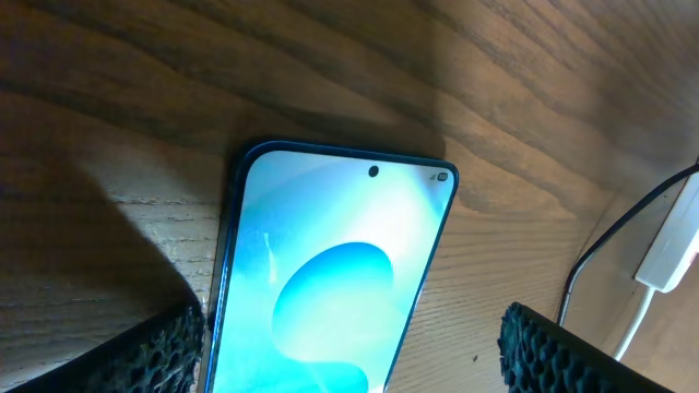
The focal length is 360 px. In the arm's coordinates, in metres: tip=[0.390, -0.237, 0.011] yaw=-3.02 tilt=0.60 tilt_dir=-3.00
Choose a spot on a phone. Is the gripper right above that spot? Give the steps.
Phone: at (333, 219)
Going straight down, the gripper lands at: (320, 290)
Offset right in the picture ≈ 0.005 m
Offset up in the picture ≈ 0.024 m
Picture right, in the arm's axes = (cos(yaw), sin(yaw)) = (cos(-3.02), sin(-3.02)) = (-0.993, -0.121)
Picture up, in the arm's axes = (-sin(yaw), cos(yaw)) = (0.121, -0.993)
Move = offset right · picture right + offset up · picture up = 0.005 · (-0.993, -0.121) + 0.024 · (0.121, -0.993) = (-0.002, -0.024) m
New position = tip + move = (0.390, -0.237) + (-0.002, -0.024) = (0.388, -0.261) m
Distance to move = √((-0.002)² + (-0.024)²) = 0.024 m
Lined up (within 0.02 m)? 0.024 ≥ 0.02, so no
